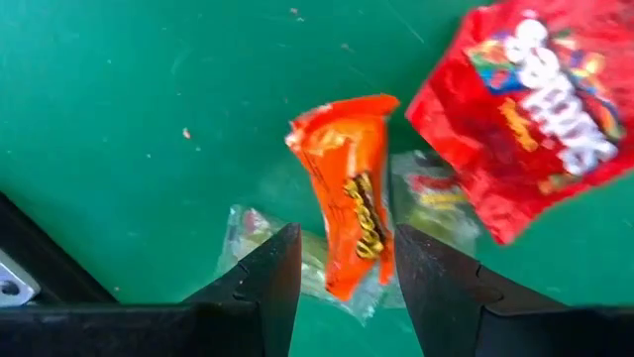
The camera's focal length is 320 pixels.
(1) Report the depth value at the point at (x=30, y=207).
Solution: 16.6 centimetres.
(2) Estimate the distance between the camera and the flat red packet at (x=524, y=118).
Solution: 9.9 centimetres.
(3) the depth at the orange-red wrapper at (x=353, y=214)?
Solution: 11.1 centimetres.
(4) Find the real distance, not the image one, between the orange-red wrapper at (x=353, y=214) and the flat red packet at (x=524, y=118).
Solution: 6.2 centimetres.
